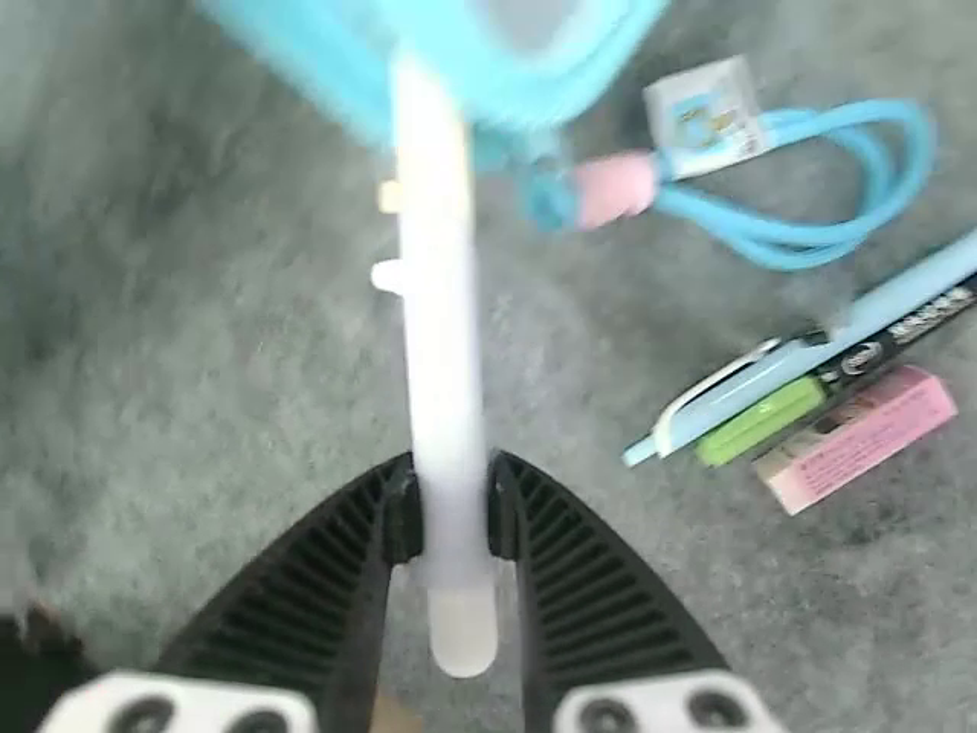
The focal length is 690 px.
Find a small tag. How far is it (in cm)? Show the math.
Position in the image: (704, 113)
Edges: (653, 134), (756, 104)
Apparent size = √((756 − 653)² + (134 − 104)²) = 107 px
Physical size ≈ 3.1 cm
Depth = focal length × physical size ÷ apparent size = 690 × 3.1 ÷ 107 = 20.0 cm
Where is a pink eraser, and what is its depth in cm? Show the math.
Position in the image: (907, 403)
Edges: (772, 491), (940, 383)
Apparent size = √((940 − 772)² + (491 − 383)²) = 200 px
Physical size ≈ 6.1 cm
Depth = focal length × physical size ÷ apparent size = 690 × 6.1 ÷ 200 = 21.0 cm
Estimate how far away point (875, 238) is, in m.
0.211
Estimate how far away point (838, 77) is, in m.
0.199
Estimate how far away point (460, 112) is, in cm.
12.9
